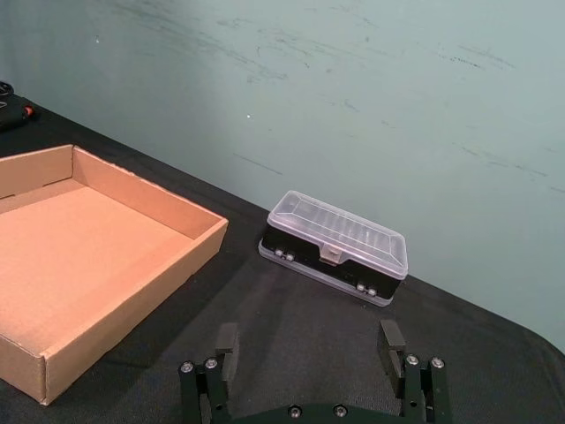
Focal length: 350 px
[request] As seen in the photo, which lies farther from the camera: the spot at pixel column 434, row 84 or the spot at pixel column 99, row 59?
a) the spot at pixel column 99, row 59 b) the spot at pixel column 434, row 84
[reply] a
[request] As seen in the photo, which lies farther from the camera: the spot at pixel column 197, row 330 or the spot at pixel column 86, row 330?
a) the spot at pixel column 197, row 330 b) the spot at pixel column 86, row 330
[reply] a
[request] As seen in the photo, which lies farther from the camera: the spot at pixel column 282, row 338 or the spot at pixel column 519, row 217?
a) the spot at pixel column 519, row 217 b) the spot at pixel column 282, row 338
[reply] a
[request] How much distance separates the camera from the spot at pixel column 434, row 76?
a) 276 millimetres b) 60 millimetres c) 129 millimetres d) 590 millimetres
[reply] d
